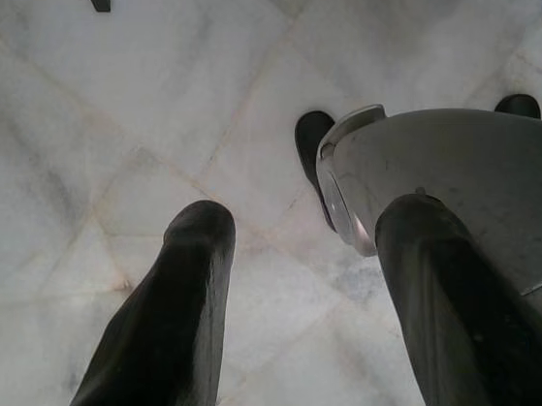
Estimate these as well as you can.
(1) Can you tell how far the spot at x=130, y=253 is from the camera? Use millimetres.
Solution: 624
(2) Estimate the distance from the camera to the spot at x=238, y=95. Use millimetres.
Solution: 569
(3) So how far away from us is the spot at x=349, y=381 in this picture? Use millimetres.
Solution: 648
(4) Tell me if the spot at x=330, y=389 is beyond 500mm from the camera. True or false?
Solution: True.
(5) How far into the scene is the spot at x=282, y=177, counting from the camera? Use millimetres.
Solution: 589
(6) Say how far the spot at x=130, y=253 is from the spot at x=276, y=53. Use millimetres.
Solution: 383
(7) From this vantage point, how far off is the spot at x=276, y=53? Use millimetres.
Solution: 555
(8) Is the spot at x=197, y=164 less than 1000mm out from the lens? True or false?
Solution: True.
